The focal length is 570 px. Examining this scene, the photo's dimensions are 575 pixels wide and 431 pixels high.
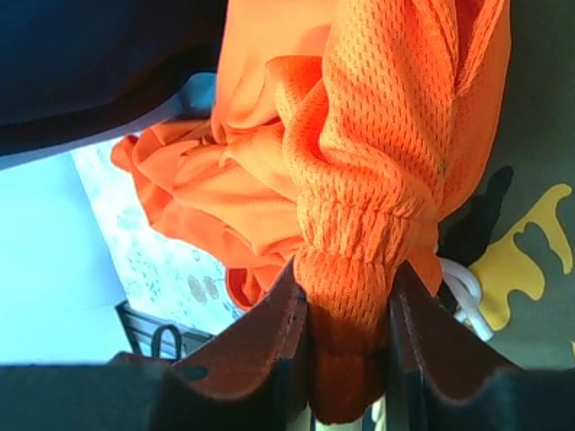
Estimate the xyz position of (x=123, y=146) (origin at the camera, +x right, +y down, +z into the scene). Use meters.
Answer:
(-0.141, -0.061, 0.514)

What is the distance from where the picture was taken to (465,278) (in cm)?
26.6

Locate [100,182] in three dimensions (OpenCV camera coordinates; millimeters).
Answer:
(-242, -44, 779)

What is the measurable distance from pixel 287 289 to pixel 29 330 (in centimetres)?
82.2

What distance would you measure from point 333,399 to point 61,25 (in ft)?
0.772

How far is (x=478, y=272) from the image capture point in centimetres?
26.4

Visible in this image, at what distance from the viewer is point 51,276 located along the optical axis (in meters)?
0.856

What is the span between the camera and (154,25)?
307mm

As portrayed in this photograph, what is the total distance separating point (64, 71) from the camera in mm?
278

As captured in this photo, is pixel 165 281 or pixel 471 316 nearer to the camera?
pixel 471 316

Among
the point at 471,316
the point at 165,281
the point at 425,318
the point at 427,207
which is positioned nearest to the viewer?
the point at 425,318

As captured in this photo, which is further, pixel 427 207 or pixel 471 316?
pixel 471 316

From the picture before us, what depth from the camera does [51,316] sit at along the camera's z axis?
0.857m

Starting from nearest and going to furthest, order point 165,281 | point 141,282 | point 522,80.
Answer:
1. point 522,80
2. point 165,281
3. point 141,282

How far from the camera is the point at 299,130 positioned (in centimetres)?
11.8

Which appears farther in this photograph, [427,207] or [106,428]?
[427,207]

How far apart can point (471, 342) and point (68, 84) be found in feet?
0.823

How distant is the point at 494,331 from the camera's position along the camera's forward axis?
26.6cm

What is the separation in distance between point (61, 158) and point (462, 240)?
728 millimetres

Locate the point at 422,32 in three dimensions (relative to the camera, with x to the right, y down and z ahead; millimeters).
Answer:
(27, -37, 111)

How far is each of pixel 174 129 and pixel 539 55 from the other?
1.010 ft

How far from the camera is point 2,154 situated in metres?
0.292
